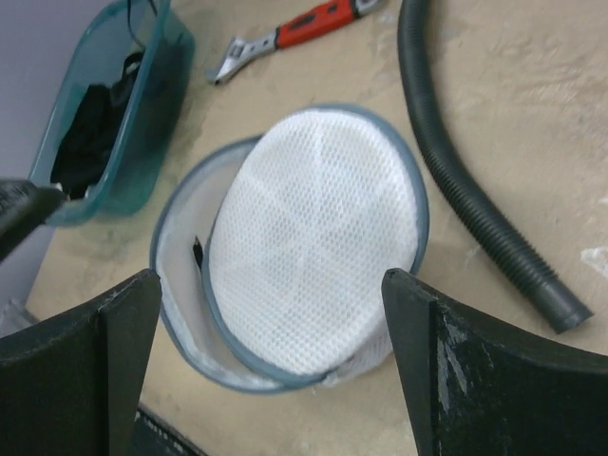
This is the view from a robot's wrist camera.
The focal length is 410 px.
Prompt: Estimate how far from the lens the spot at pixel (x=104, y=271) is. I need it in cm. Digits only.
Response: 56.5

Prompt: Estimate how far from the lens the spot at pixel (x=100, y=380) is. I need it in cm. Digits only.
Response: 9.4

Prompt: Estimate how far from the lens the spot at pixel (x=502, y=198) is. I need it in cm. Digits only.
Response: 30.8

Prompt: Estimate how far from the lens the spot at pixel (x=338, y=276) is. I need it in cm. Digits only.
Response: 22.7

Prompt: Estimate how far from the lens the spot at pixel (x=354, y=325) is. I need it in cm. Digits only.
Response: 20.8

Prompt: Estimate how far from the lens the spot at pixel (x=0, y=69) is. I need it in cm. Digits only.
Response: 62.8

